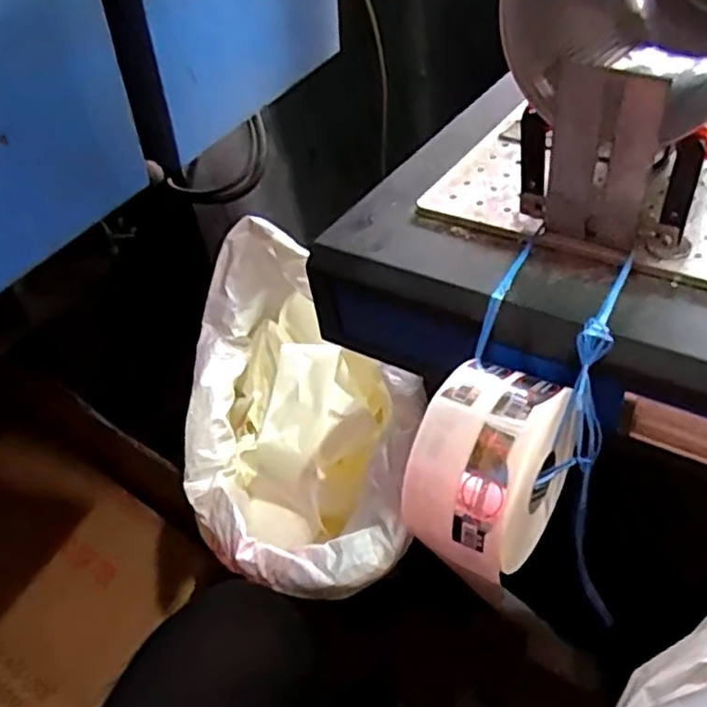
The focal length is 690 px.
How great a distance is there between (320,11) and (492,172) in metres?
0.263

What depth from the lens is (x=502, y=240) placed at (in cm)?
52.9

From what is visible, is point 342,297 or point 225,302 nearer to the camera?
point 342,297

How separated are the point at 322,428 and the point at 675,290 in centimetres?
40.3

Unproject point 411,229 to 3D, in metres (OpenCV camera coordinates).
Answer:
(0.049, -0.100, 0.561)

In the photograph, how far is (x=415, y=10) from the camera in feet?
4.921

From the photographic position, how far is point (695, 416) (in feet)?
1.399

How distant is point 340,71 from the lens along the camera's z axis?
3.997 feet

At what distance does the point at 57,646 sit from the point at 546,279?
83.6 cm

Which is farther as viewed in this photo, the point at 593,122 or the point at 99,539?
the point at 99,539

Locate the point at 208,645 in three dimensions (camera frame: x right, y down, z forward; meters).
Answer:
(-0.100, 0.205, 0.484)

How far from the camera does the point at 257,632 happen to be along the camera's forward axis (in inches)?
19.13

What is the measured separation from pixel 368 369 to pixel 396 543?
10.42 inches

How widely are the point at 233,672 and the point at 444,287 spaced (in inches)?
12.23

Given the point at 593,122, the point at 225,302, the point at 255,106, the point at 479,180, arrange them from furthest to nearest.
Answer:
the point at 225,302 > the point at 255,106 > the point at 479,180 > the point at 593,122

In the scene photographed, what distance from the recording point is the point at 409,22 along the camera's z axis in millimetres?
1522

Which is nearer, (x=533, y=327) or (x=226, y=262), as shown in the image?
(x=533, y=327)

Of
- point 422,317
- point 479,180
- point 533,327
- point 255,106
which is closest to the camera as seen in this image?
point 533,327

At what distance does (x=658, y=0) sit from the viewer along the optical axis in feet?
1.950

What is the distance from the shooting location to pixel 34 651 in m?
0.940

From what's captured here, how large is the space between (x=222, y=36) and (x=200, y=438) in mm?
408

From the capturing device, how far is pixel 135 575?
100.1 cm

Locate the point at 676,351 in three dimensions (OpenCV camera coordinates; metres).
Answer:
(0.205, -0.001, 0.420)
